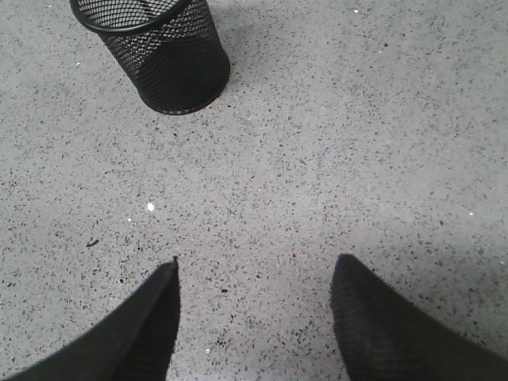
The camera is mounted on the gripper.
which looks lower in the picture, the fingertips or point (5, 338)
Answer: point (5, 338)
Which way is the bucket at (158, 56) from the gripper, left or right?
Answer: left
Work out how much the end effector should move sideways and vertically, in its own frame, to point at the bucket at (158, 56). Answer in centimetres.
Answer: left 6.4 centimetres; up 5.8 centimetres
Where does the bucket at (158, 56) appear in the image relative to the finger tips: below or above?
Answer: above
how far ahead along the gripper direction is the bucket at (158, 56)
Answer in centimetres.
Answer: approx. 17.4 centimetres
